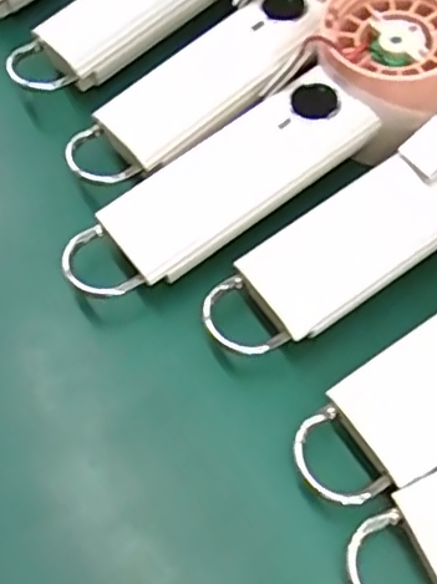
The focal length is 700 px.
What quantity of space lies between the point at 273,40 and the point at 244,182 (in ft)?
0.253

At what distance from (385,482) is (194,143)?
0.502ft

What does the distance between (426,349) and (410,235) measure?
45 mm

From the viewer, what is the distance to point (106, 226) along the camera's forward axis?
0.921 ft

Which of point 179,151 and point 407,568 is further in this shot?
point 179,151

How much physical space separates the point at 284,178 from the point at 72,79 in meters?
0.122

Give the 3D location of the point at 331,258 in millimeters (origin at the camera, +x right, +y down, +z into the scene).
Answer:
(44, -13, 270)

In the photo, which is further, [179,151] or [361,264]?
[179,151]

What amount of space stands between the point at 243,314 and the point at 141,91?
11.4cm

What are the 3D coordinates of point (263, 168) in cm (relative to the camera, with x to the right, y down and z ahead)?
(1.8, -5.0, 28.2)

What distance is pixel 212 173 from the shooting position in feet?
0.939

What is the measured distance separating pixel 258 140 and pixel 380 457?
133 millimetres

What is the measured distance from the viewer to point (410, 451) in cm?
23.5

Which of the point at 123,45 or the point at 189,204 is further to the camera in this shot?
the point at 123,45

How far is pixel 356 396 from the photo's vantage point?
0.245 metres

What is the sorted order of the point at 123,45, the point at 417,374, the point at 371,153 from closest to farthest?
the point at 417,374 → the point at 371,153 → the point at 123,45

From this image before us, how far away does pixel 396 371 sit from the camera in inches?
9.77

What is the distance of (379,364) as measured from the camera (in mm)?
250

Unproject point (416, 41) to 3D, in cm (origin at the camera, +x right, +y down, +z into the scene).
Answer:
(8.3, -10.5, 28.9)

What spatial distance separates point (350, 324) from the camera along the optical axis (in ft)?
0.898

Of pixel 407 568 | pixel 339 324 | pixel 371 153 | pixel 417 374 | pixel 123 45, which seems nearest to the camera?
pixel 407 568

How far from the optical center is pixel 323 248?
0.893ft

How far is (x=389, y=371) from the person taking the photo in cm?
24.8
